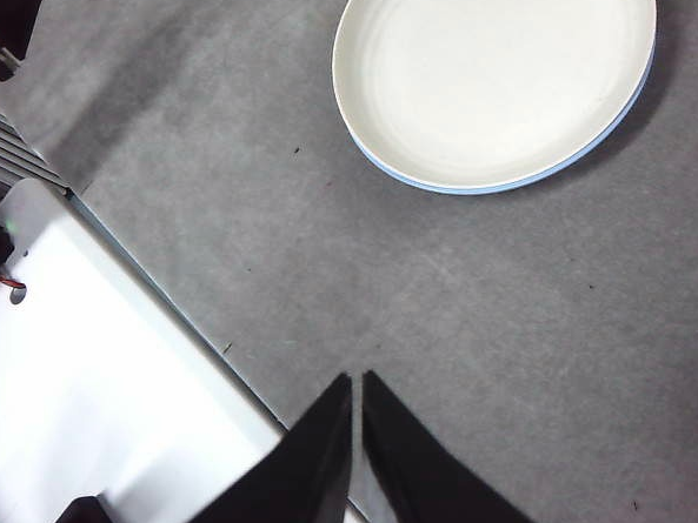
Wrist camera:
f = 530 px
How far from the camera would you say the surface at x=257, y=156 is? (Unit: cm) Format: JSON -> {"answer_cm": 41.8}
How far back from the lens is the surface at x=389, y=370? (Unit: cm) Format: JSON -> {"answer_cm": 33.2}
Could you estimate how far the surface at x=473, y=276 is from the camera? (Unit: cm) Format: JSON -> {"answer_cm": 32.9}
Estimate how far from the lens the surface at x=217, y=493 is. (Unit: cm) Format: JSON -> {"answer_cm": 34.6}
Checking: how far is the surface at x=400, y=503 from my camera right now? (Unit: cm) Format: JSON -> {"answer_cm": 7.5}
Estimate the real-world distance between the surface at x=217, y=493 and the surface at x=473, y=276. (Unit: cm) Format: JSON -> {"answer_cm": 21.6}
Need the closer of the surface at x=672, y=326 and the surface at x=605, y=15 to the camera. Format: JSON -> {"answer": "surface at x=672, y=326"}
